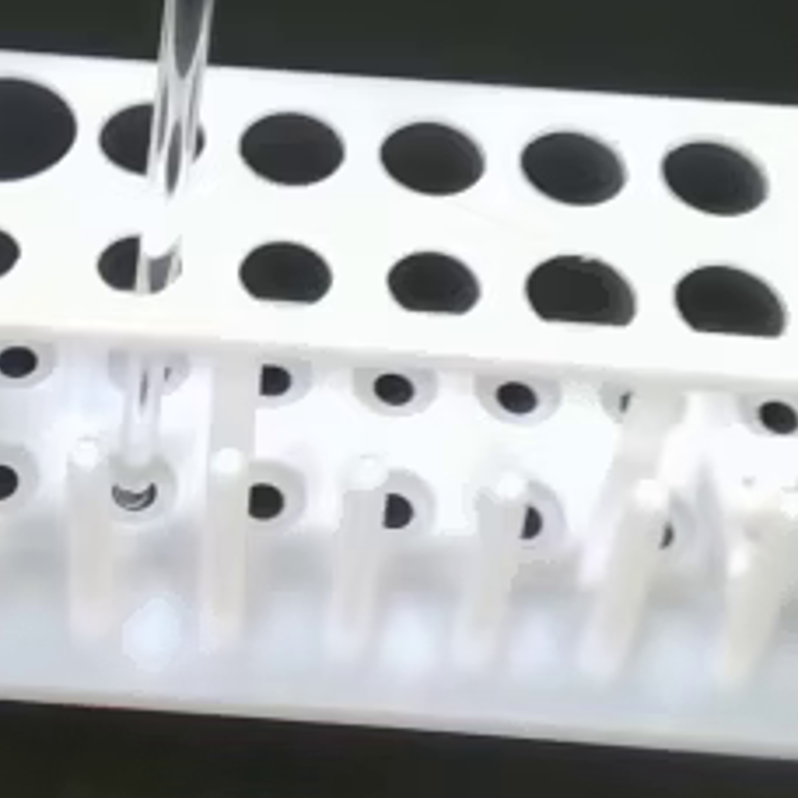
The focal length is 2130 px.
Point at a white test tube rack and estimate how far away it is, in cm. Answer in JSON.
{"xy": [435, 404], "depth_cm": 49.0}
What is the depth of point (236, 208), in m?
0.421
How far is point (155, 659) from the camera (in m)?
0.444
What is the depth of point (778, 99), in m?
0.567
